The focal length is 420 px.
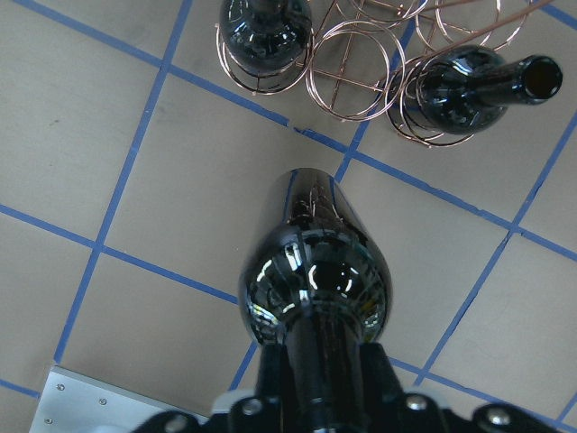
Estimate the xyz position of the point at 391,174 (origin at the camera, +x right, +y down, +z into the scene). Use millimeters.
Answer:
(121, -48, 515)

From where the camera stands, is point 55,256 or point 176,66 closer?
point 176,66

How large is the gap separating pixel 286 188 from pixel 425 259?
0.319 meters

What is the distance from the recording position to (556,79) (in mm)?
247

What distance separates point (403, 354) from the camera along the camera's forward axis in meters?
0.585

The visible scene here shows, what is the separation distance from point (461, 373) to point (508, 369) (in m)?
0.068

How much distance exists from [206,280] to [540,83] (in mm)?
429

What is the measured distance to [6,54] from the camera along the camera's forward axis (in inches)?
18.30

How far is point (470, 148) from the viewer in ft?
1.672

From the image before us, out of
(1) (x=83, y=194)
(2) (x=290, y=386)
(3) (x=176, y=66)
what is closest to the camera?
(2) (x=290, y=386)

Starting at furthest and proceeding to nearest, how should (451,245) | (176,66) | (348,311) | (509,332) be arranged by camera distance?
1. (509,332)
2. (451,245)
3. (176,66)
4. (348,311)

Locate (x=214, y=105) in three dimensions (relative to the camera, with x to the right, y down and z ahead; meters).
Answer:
(-0.093, -0.126, 0.487)

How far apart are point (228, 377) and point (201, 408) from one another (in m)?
0.065

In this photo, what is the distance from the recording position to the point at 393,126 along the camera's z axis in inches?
19.63

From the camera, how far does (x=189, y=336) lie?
566 mm

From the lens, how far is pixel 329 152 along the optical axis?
50.6 centimetres

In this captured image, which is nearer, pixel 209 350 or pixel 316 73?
pixel 316 73

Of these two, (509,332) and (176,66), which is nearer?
(176,66)

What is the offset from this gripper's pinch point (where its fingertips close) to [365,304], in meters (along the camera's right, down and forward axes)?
(0.021, -0.020, 0.024)

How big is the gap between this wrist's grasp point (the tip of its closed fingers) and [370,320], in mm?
36

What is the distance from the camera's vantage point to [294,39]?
311 millimetres

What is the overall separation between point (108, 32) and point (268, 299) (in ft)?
1.362

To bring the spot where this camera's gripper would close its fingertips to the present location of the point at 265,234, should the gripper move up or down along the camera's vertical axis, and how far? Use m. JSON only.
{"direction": "up", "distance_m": 0.049}

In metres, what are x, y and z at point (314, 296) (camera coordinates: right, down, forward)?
(0.008, 0.034, 0.174)

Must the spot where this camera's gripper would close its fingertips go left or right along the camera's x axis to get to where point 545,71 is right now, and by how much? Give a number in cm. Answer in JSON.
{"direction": "right", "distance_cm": 13.9}

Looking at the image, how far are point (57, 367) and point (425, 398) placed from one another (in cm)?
60.5

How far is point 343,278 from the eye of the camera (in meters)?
0.181
